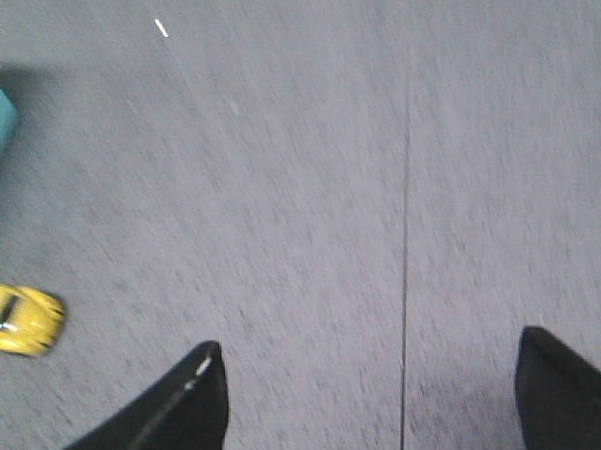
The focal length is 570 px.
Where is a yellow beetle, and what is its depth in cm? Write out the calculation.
Location: (31, 315)
Edges: (32, 289), (32, 354)
Size in pixels = 354 - 289 = 65 px
Real size: about 4.6 cm
Depth = focal length * real size / size in pixels = 570 * 4.6 / 65 = 40.3 cm
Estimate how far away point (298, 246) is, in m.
0.436
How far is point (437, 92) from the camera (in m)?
0.501
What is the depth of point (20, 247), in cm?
45.5
